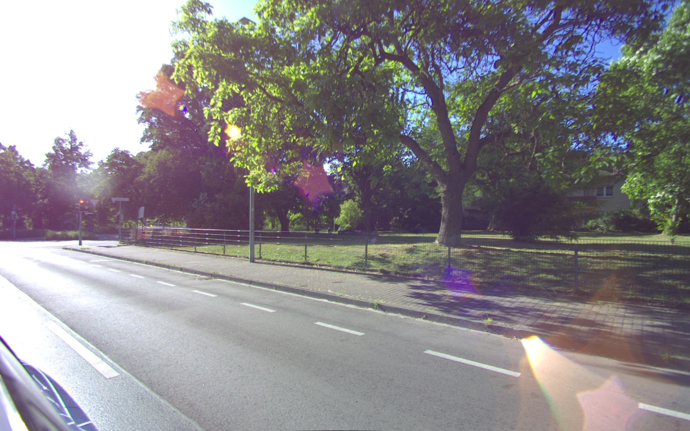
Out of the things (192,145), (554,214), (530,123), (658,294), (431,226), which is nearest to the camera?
(658,294)

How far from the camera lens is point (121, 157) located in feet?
92.5

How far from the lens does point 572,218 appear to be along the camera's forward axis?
614 inches

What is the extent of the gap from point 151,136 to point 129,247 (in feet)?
39.9

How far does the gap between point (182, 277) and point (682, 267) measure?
1265 centimetres

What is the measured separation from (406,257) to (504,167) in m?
8.04

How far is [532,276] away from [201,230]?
1690 centimetres

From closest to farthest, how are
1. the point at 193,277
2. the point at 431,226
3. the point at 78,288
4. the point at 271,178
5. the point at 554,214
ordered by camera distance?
the point at 78,288, the point at 193,277, the point at 271,178, the point at 554,214, the point at 431,226

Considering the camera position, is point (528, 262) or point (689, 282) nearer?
point (689, 282)

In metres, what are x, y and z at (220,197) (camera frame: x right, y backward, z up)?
(-7.91, -23.82, 1.09)

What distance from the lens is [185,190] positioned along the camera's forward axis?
25.9m

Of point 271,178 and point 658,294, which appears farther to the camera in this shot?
point 271,178

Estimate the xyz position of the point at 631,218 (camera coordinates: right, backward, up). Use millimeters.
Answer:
(28509, -35041, -362)

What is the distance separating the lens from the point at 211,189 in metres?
24.1

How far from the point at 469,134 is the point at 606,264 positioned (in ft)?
21.3

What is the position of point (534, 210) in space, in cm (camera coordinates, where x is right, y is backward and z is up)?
(870, -1597, 16)

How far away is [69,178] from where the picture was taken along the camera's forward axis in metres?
50.9

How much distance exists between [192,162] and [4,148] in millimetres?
56175

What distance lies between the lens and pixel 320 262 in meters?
12.1

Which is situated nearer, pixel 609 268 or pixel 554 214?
pixel 609 268

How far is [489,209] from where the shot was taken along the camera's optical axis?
18.3 meters

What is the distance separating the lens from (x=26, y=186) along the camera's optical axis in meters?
47.7

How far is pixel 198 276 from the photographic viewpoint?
11.1 m
